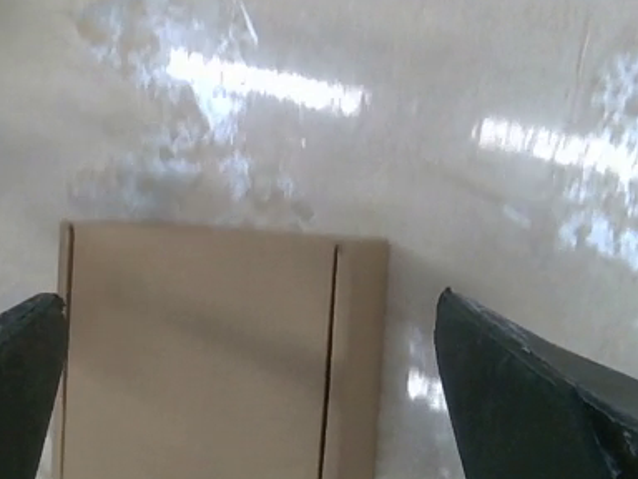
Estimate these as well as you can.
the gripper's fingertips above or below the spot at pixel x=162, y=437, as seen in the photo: above
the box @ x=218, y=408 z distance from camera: 22.0 cm
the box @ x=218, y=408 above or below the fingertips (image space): below
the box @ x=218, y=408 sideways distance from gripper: left 1.0 cm
